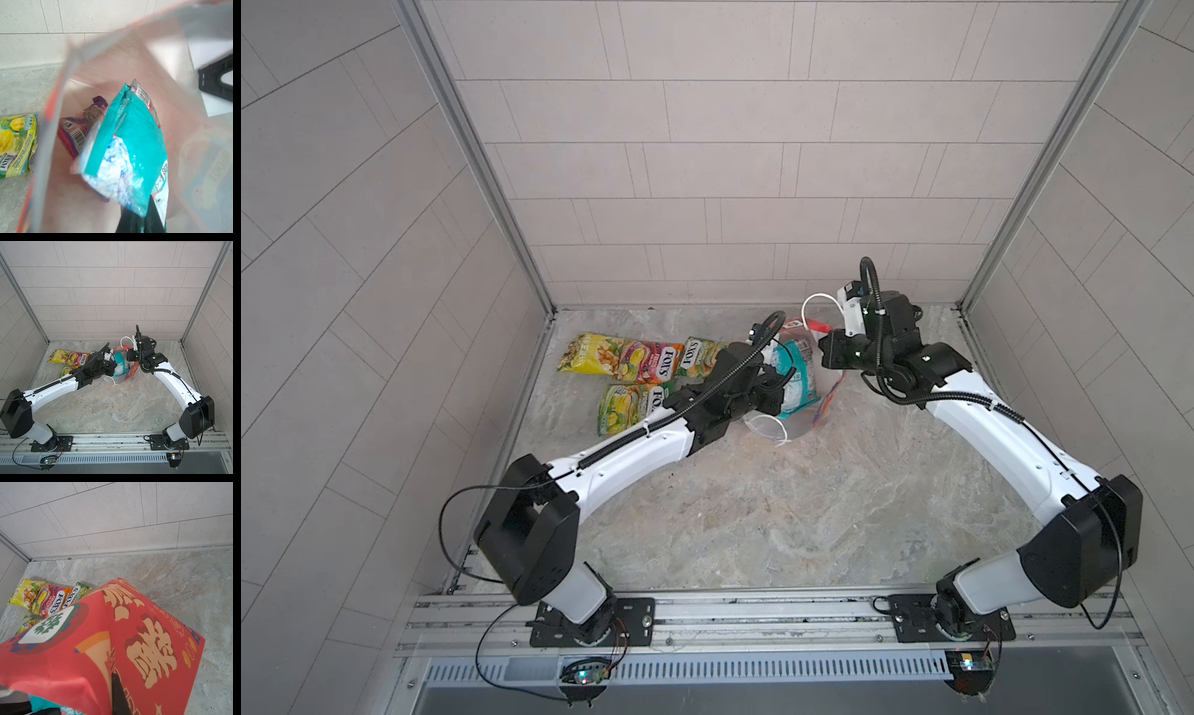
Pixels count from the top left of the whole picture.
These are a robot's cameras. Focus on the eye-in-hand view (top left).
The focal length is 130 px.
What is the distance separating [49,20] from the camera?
1.265ft

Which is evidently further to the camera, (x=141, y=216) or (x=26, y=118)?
(x=26, y=118)

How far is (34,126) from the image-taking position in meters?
0.294

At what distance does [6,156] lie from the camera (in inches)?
9.96

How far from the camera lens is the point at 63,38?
42.7 centimetres

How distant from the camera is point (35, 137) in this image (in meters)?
0.285

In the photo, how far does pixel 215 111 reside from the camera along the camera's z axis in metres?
0.097

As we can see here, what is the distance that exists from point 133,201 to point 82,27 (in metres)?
0.469

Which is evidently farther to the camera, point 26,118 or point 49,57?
point 49,57

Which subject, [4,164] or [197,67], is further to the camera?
[4,164]

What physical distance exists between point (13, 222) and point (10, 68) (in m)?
0.333

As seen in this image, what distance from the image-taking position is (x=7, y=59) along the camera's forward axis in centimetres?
40.6

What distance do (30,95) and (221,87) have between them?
0.394m

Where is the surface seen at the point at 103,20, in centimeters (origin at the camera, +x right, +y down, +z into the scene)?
(-3.3, -27.3, 42.2)

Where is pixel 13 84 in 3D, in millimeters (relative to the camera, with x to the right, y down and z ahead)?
(-243, -72, 367)

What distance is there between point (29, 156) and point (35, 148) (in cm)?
1.7

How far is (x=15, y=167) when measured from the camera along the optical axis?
9.71 inches
